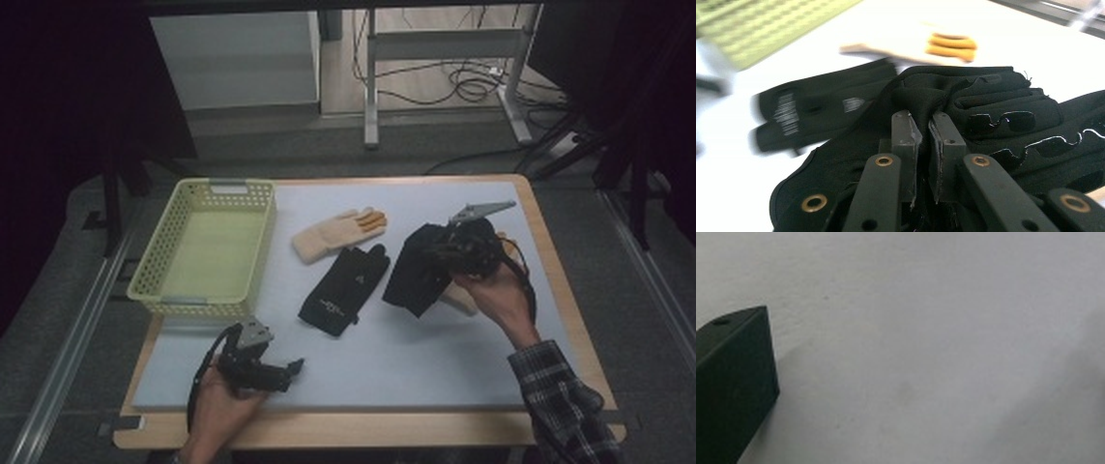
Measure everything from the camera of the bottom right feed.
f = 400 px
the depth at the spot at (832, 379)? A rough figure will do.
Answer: Approximately 10 centimeters.
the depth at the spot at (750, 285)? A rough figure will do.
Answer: Approximately 12 centimeters.
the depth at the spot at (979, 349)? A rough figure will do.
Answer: Approximately 10 centimeters.
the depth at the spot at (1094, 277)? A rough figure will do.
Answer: Approximately 11 centimeters.
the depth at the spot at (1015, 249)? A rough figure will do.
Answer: Approximately 12 centimeters.
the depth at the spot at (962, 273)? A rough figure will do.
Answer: Approximately 12 centimeters.
